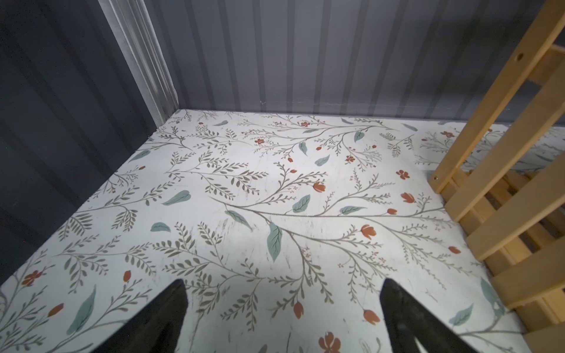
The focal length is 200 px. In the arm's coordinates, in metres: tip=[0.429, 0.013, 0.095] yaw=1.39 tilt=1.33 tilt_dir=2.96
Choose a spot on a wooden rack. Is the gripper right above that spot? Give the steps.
Wooden rack: at (511, 241)
Spot straight below the gripper: (282, 334)
Offset right in the picture ≈ 0.195 m
Offset up in the picture ≈ 0.052 m
Picture right, in the arm's axes = (cos(yaw), sin(yaw)) = (cos(1.39), sin(1.39)) = (0.180, 0.984)
Picture up, in the arm's axes = (-sin(yaw), cos(yaw)) = (-0.984, 0.180)
Move = offset right · picture right + offset up · picture up = 0.195 · (0.180, 0.984) + 0.052 · (-0.984, 0.180) = (-0.016, 0.201) m
Target = tip + move = (0.429, 0.013) + (-0.016, 0.201) = (0.413, 0.214) m
Length of the move = √((-0.016)² + 0.201²) = 0.202 m
Lined up (within 0.02 m)? 0.202 ≥ 0.02, so no
